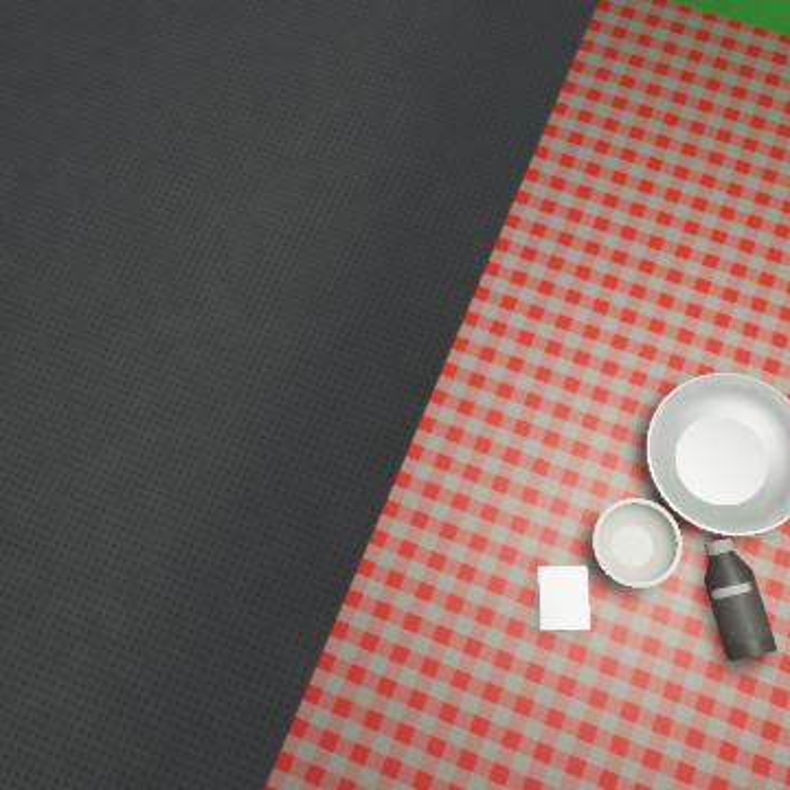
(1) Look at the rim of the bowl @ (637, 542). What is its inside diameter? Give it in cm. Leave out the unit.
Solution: 8.5
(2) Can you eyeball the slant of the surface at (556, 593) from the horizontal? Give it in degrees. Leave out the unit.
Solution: 0
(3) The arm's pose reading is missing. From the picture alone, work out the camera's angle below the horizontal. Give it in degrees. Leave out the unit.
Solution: 72
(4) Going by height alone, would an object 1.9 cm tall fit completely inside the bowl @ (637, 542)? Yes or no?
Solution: Yes
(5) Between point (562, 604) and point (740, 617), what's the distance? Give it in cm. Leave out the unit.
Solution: 18.3
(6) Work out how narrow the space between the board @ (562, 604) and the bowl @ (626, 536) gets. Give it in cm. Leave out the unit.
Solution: 1.6
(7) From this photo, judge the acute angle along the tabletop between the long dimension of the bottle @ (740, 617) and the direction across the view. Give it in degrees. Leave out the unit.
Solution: 79
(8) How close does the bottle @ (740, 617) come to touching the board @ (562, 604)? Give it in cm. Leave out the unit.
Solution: 12.3
